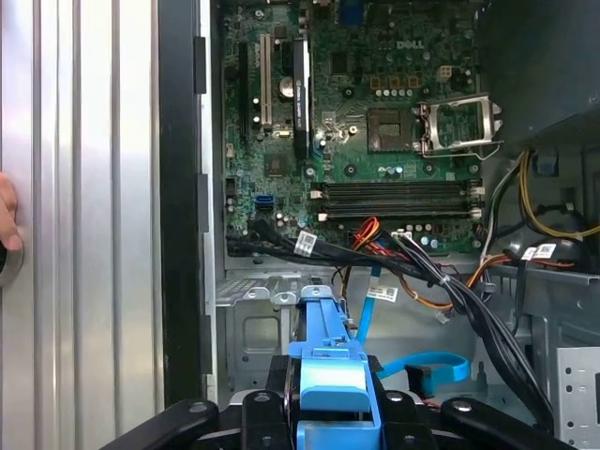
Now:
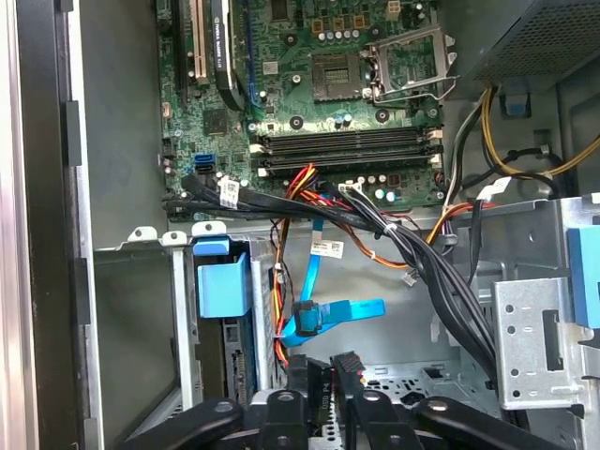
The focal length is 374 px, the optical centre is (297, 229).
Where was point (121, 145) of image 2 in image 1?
hidden
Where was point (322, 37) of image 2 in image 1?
[379, 93]
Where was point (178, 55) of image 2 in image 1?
[244, 100]
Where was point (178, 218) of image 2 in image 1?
[236, 253]
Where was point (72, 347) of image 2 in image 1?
[198, 395]
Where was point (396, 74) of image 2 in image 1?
[442, 131]
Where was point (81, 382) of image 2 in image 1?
hidden
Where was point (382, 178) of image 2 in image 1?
[427, 227]
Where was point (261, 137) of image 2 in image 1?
[321, 184]
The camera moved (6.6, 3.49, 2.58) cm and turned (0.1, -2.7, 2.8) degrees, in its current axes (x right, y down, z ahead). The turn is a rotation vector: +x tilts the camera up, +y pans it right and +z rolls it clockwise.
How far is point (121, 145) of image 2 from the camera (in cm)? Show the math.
Match in image 1: hidden, so can't triangulate
Depth ≈ 25.5 cm
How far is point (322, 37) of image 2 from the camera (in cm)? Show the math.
Match in image 1: (379, 93)
Lens distortion: small
Corrected for the turn = (379, 93) rotated by (-0.1, 2.7, -2.8) degrees = (391, 88)
Disparity in x = 391 − 322 = 69 px
Pixels from centre = 391 − 297 = 94 px
Depth = (focal length × move right − pixels from centre × move ahead) / disparity = (374 × 6.6 − 94 × 2.58) / 69 = (2468.4 − 242.52) / 69 = 2225.88 / 69 = 32.3 cm
